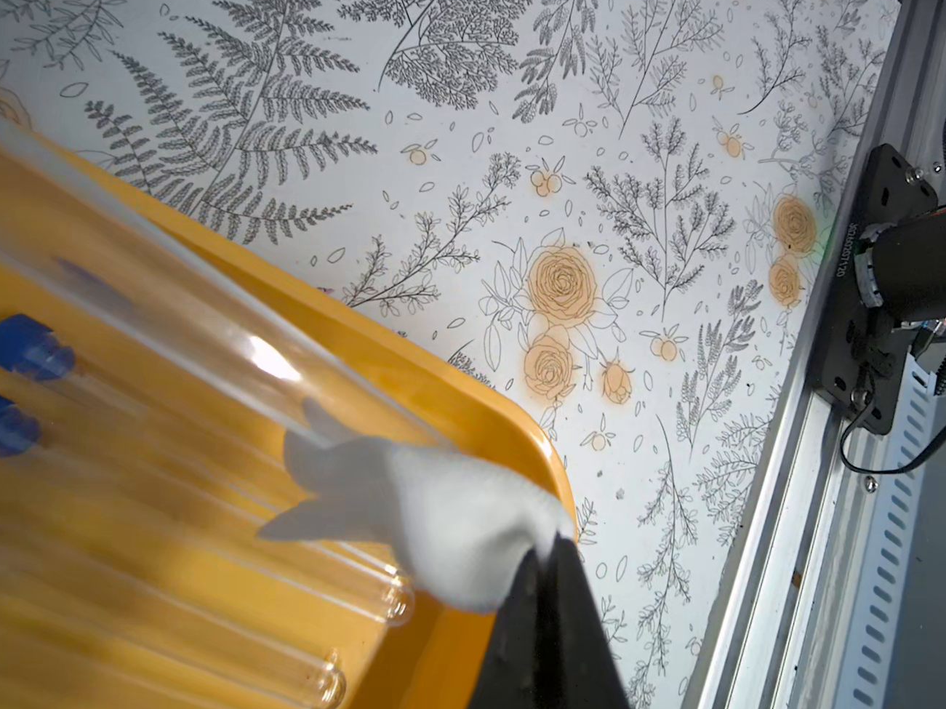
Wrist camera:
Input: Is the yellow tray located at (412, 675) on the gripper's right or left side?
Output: left
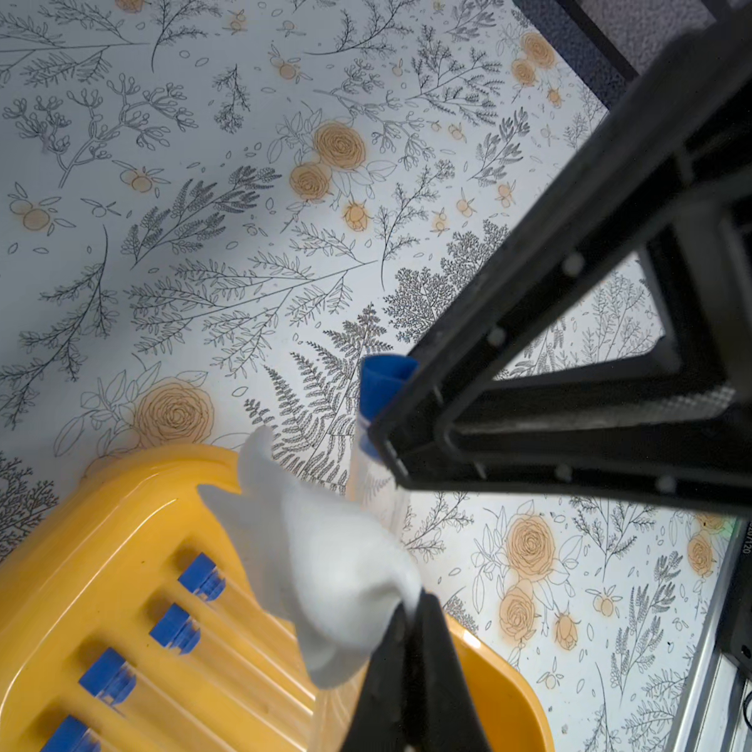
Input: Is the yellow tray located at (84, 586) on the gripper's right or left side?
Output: left
